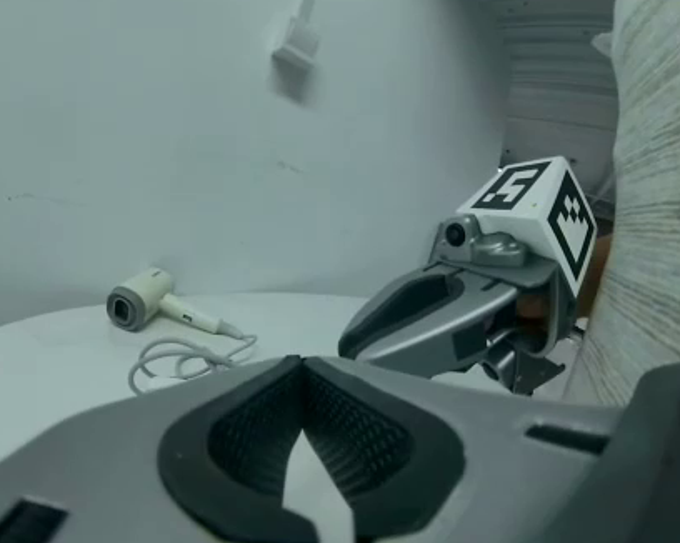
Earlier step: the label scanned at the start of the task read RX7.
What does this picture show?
It shows two grippers at a white table where a hair dryer and its cord are lying.
Is point (x=437, y=75) less than 400mm out from the lens? Write 1 for yes and 0 for no.
0
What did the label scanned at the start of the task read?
The label read RX7.
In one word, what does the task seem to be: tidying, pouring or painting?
Tidying
If you measured straight from point (x=429, y=207) to the dryer at pixel (x=142, y=298) with a ruler, what would you get? I need it in millimetres.
Approx. 1093mm
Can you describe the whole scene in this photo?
A handheld dryer with a loosely coiled cord lies on a white table against a pale wall. A gripper with dark textured pads fills the foreground, and a second grey gripper carrying a white block with black square markers reaches in from the right. A blurry white object shows against the wall near the top.
